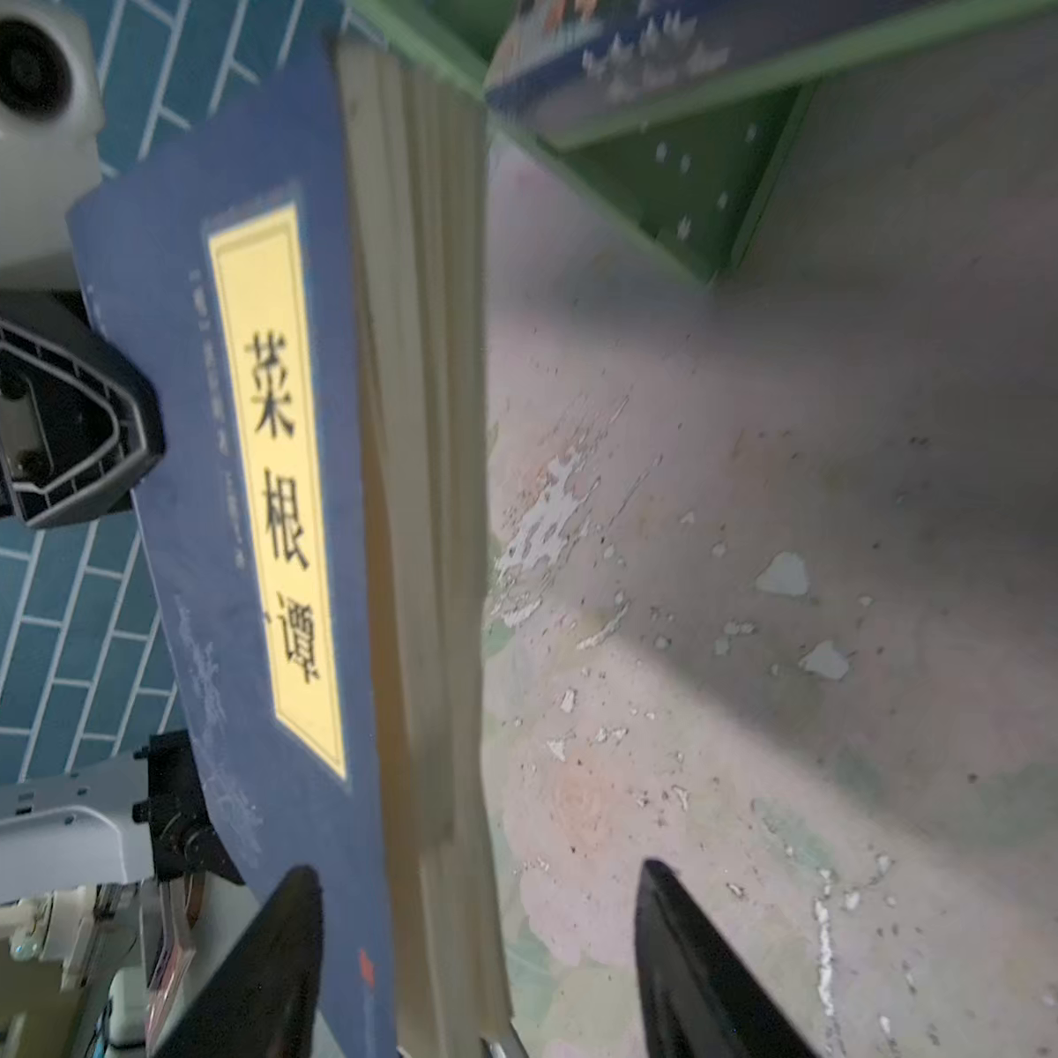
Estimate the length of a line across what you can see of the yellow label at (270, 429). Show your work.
True size ≈ 8.3 cm
Edge pixels: (251, 218), (300, 738)
Size in pixels = √((300 − 251)² + (738 − 218)²) = 522 px
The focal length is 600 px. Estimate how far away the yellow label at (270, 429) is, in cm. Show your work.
Distance from the camera = focal length × true size ÷ size in pixels = 600 × 8.3 ÷ 522 = 9.5 cm
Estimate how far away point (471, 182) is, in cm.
8.3
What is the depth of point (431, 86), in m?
0.074
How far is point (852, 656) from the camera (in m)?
0.216
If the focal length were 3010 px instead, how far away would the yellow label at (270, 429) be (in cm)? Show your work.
Distance from the camera = focal length × true size ÷ size in pixels = 3010 × 8.3 ÷ 522 = 47.9 cm
